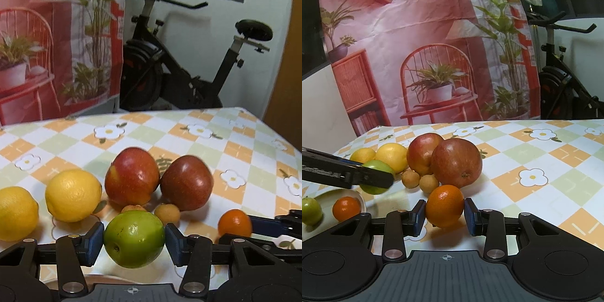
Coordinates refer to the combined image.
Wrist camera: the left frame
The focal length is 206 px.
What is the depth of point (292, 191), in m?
0.27
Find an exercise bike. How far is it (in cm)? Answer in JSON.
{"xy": [165, 75], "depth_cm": 115.2}
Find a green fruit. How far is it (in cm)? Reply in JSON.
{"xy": [135, 235], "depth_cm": 13.1}
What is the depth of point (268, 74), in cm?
96.6
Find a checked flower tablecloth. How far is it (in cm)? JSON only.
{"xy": [233, 147], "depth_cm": 35.4}
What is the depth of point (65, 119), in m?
0.40
